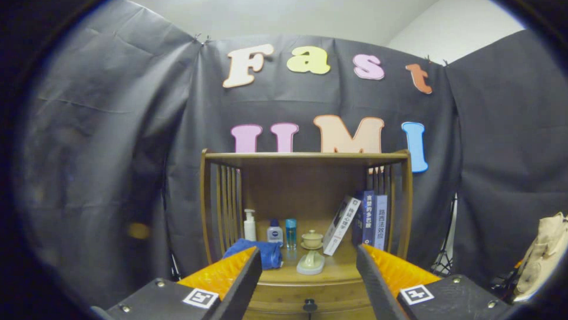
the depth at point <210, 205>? 48.6 cm.
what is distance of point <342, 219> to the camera 59.7 cm.
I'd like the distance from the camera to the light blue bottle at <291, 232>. 68.6 cm.
